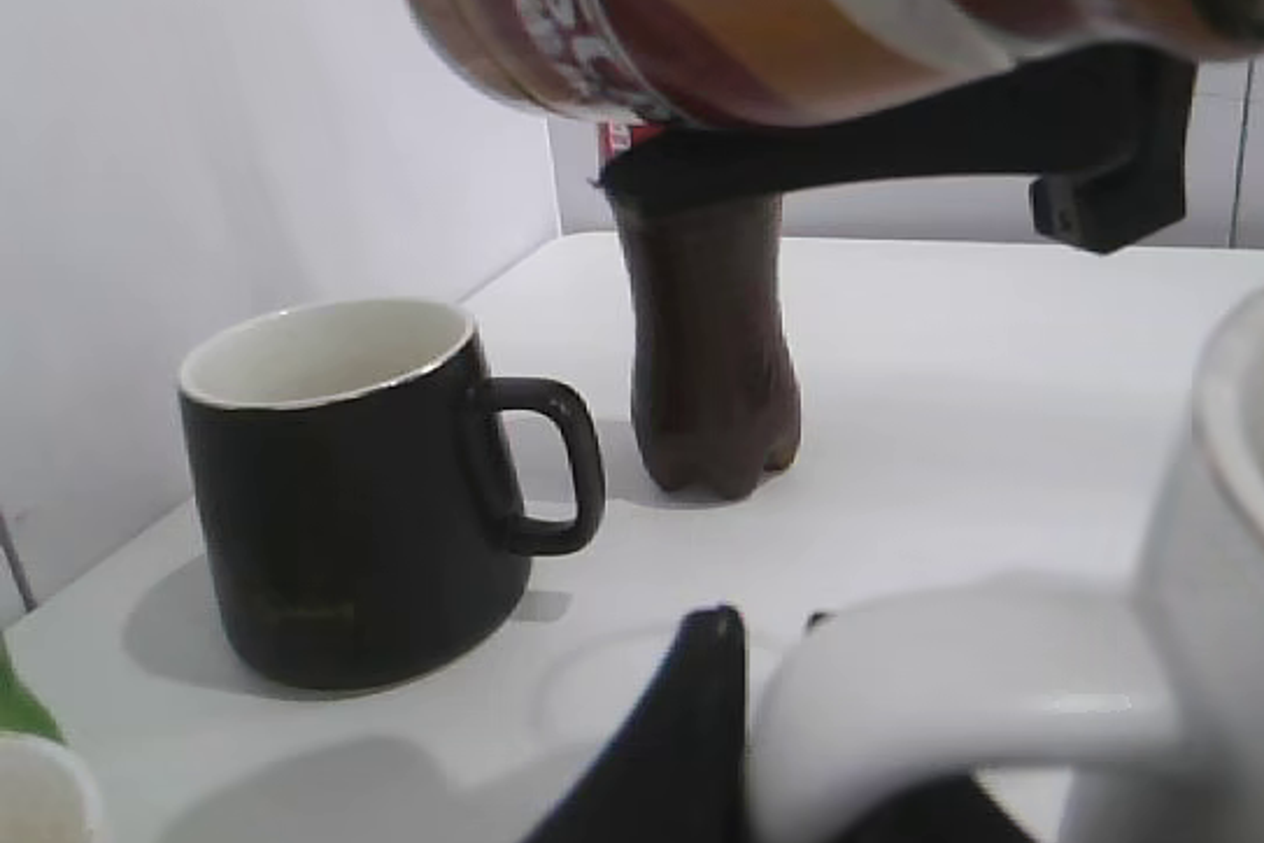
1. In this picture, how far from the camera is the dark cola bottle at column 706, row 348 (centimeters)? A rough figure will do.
39 cm
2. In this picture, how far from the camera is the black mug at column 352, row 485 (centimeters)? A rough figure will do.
30 cm
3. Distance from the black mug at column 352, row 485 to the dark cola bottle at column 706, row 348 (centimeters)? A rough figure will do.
13 cm
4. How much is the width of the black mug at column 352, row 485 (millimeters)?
109 mm
